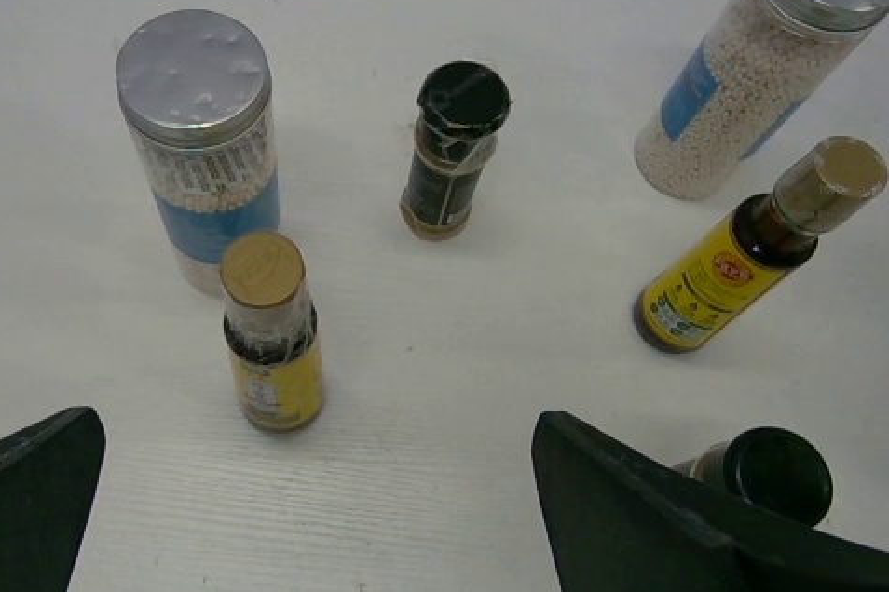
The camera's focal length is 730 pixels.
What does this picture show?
Several small jars and bottles stand on a pale surface, with the dark fingers of a gripper reaching in from the bottom of the view.

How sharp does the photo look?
Slightly soft and a bit grainy.

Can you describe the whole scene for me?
A whitish tabletop holds two clear jars of small pale beads with silver lids and blue labels, two dark bottles with yellow labels and tan caps, and two black-topped containers. They are spread out with open space between most of them. Two black gripper fingers come in at the lower corners, and the right one partly hides one of the black-topped containers.

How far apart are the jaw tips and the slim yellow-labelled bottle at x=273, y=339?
From the end effector fingertips to the slim yellow-labelled bottle at x=273, y=339 it is 119mm.

